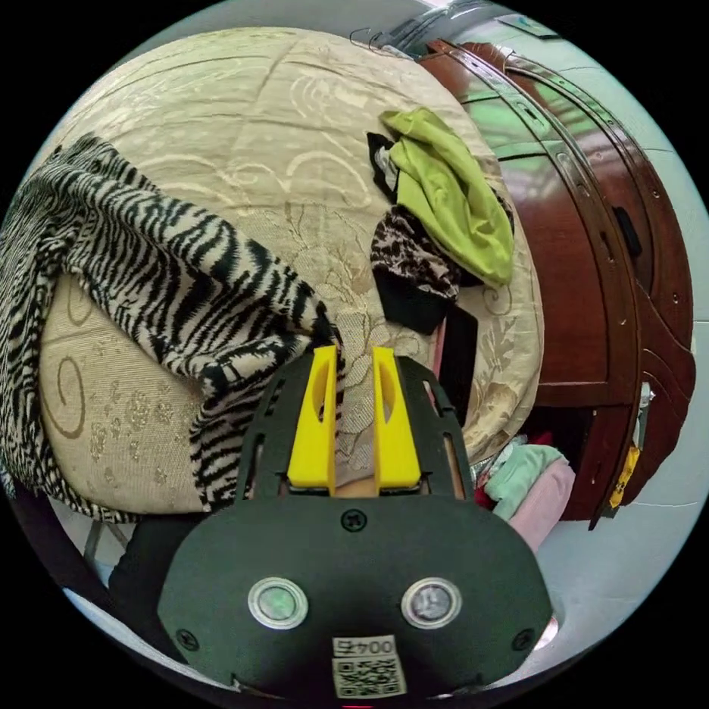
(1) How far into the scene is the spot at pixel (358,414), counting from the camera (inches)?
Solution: 10.6 in
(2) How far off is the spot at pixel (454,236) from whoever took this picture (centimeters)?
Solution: 31.3 cm
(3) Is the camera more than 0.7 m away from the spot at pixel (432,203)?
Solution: nope
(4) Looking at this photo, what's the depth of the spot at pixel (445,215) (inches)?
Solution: 12.2 in
